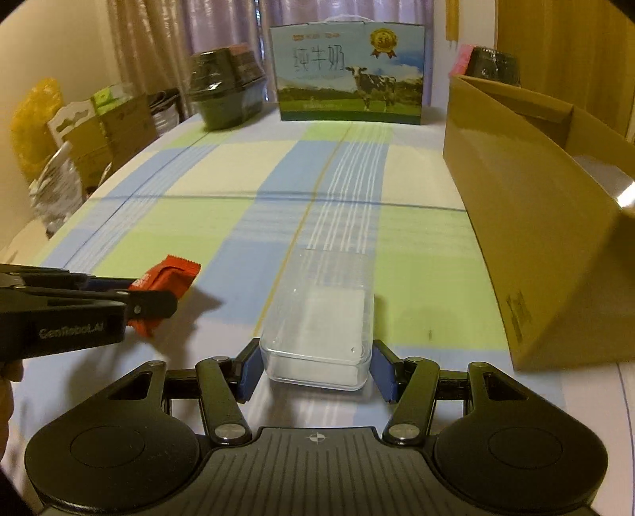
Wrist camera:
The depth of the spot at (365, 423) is 0.151 m.
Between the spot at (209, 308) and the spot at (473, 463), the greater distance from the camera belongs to the spot at (209, 308).
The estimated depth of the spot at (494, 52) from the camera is 0.319 m.
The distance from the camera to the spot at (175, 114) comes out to 1.279 m.
